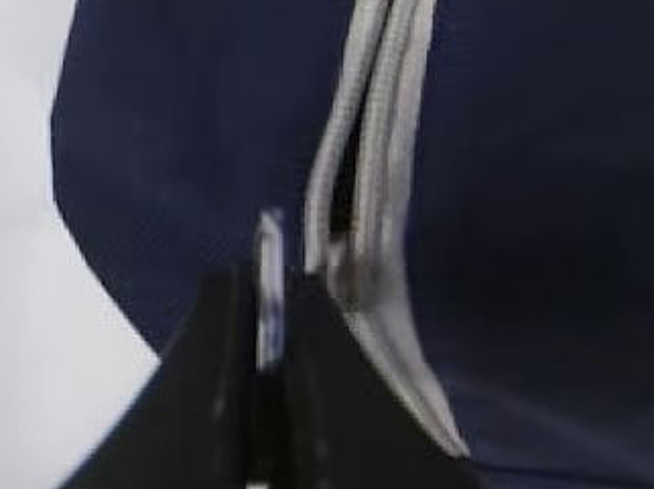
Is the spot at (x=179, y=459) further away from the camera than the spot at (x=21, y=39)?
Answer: No
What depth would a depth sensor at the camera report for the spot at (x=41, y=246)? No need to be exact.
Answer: 457 millimetres
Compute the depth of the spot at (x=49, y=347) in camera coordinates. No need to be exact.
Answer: 440 millimetres
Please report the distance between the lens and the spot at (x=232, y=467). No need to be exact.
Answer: 84 millimetres
